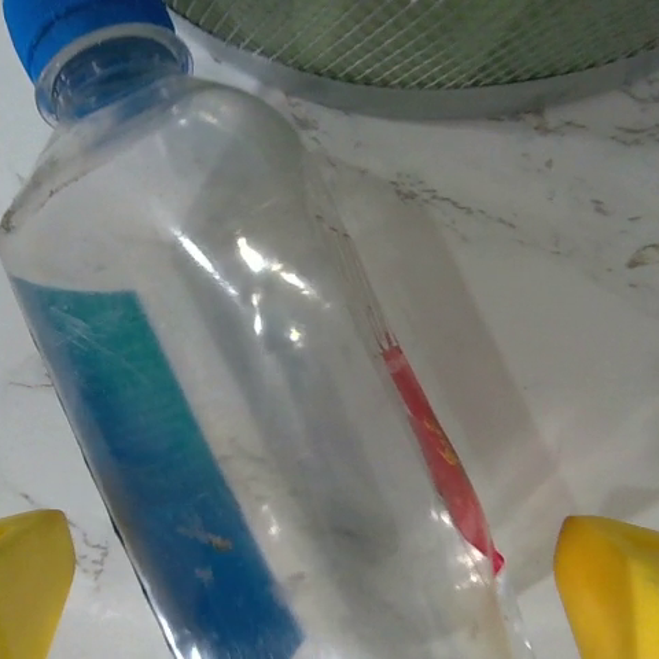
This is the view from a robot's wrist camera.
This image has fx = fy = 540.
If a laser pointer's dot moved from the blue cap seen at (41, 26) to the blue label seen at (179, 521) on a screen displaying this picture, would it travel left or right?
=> right
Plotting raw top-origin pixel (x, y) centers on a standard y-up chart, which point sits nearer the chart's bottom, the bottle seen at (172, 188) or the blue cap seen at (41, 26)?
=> the blue cap
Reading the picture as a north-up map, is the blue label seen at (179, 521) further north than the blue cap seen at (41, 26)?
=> no
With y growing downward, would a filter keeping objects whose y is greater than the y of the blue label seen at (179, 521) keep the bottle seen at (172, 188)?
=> no
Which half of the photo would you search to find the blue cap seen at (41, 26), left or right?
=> left
